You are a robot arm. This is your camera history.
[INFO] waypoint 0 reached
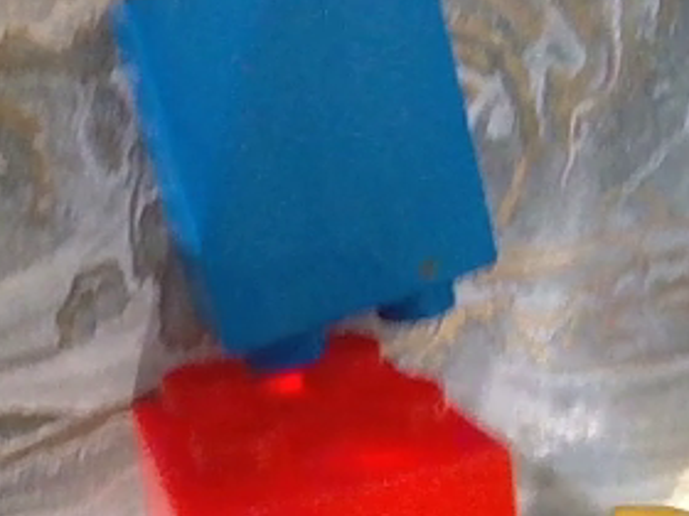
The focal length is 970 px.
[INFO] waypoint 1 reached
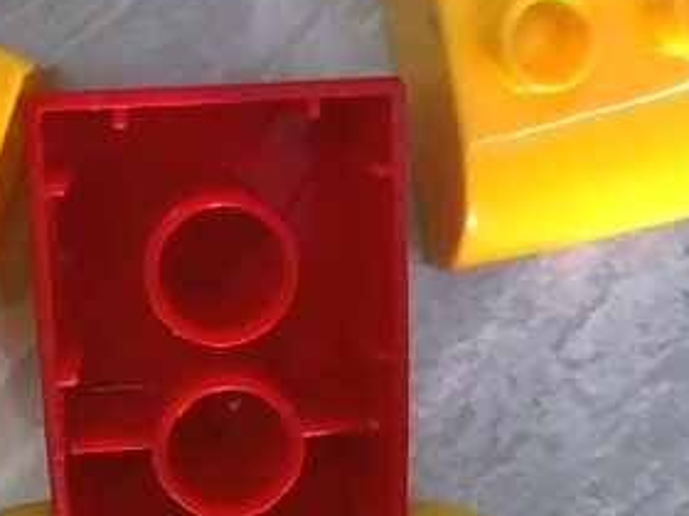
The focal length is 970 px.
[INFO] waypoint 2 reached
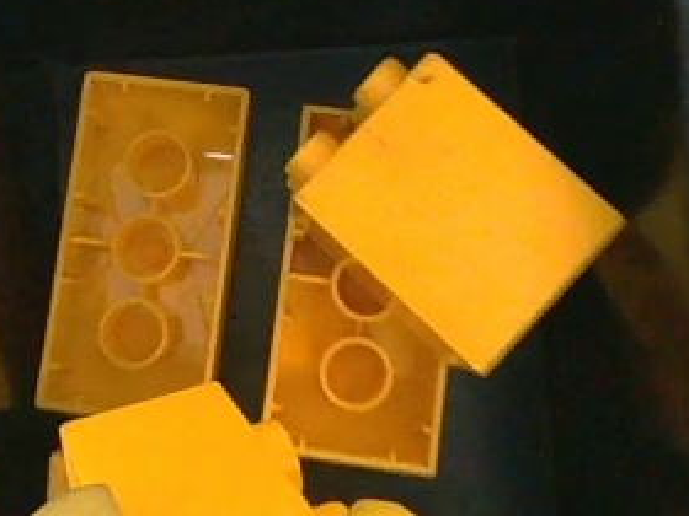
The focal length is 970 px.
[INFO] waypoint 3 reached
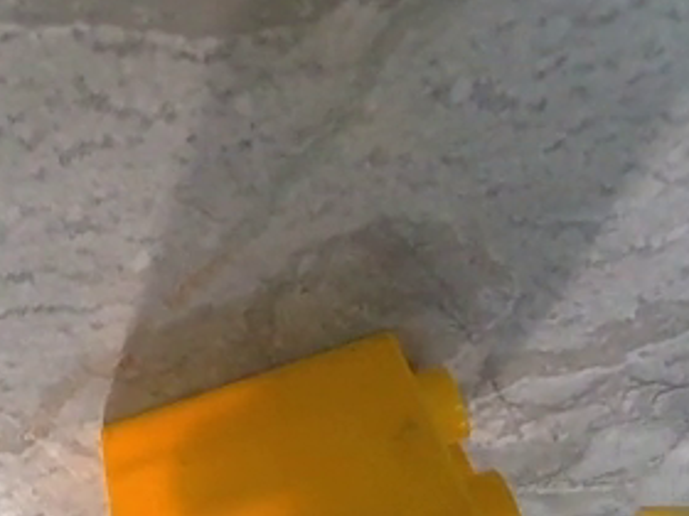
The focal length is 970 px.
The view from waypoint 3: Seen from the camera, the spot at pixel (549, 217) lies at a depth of 4.6 in.
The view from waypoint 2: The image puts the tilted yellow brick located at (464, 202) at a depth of 5.8 in.
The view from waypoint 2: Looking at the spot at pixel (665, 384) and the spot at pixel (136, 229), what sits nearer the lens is the spot at pixel (665, 384).
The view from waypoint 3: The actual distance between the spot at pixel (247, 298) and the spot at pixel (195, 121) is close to 1.0 in.
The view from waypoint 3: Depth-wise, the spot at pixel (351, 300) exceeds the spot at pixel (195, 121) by 0.9 in.
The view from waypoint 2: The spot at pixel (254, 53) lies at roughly 8.0 in from the camera.
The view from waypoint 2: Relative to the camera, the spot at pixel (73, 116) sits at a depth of 7.8 in.
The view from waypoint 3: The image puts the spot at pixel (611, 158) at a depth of 4.5 in.
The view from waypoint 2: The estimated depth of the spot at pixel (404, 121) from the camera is 5.8 in.
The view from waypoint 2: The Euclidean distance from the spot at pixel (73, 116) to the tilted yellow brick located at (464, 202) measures 3.6 in.
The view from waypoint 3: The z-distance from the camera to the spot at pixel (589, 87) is 4.2 in.
